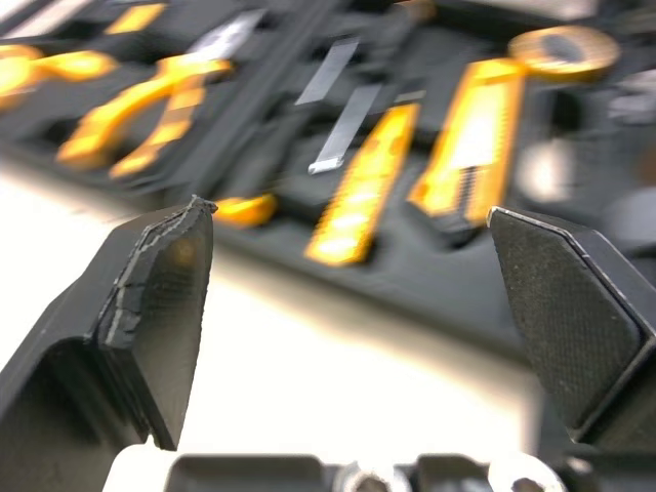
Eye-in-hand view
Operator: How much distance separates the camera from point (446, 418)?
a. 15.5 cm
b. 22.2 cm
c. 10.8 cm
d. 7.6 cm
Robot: a.
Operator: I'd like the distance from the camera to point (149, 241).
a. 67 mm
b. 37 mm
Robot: a.
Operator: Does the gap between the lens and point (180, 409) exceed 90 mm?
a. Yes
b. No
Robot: b.
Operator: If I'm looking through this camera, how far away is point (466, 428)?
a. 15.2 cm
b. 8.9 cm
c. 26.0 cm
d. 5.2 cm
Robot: a.
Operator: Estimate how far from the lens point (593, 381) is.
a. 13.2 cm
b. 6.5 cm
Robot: b.
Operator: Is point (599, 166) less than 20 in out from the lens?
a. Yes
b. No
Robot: a.
